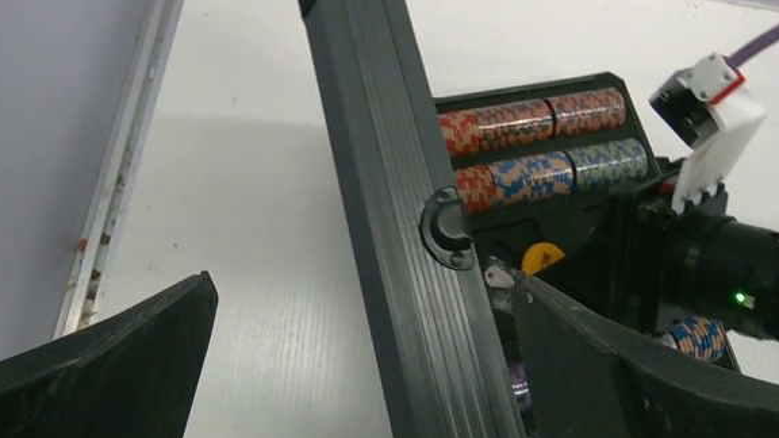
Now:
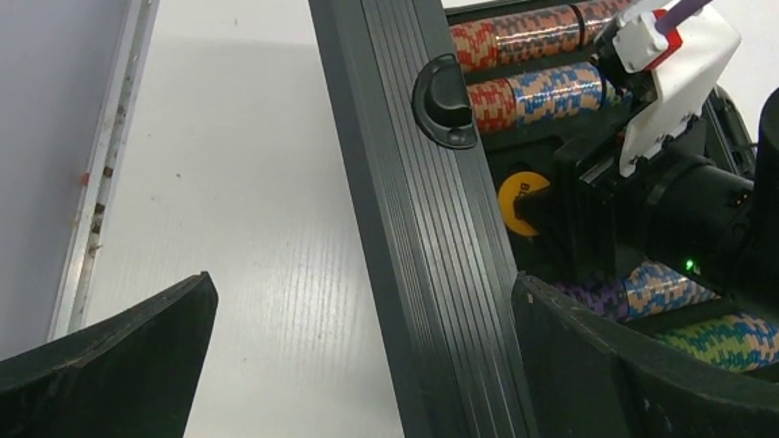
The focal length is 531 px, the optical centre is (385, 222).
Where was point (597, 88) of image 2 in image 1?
[567, 175]
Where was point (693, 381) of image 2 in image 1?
on the gripper
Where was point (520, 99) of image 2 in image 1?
[499, 185]
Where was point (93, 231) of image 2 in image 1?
[89, 298]
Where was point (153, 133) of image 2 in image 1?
[152, 203]
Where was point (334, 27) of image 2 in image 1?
[353, 158]
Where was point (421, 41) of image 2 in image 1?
[427, 172]
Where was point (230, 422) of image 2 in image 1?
out of view
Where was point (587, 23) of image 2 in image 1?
[559, 116]
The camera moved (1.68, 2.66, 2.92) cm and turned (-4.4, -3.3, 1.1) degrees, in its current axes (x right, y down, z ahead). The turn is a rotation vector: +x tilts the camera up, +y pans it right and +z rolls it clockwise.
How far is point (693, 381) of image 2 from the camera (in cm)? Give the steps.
Same point in image 1: it moves with the camera, so can't triangulate
Depth by eye ~ 7.4 cm
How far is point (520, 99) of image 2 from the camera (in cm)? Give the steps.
Same point in image 1: (499, 185)
Lens distortion: small
Without the rotation = (499, 185) rotated by (4.4, 3.3, -1.1) degrees = (531, 140)
Parallax in y = 140 - 99 = 41 px
Pixels from centre = 140 - 222 = -82 px
Depth = (focal length * move down - pixels from centre * move ahead) / parallax = (531 * 2.66 - (-82) * 2.92) / 41 = (1412.46 - (-239.44)) / 41 = 1651.9 / 41 = 40.3 cm
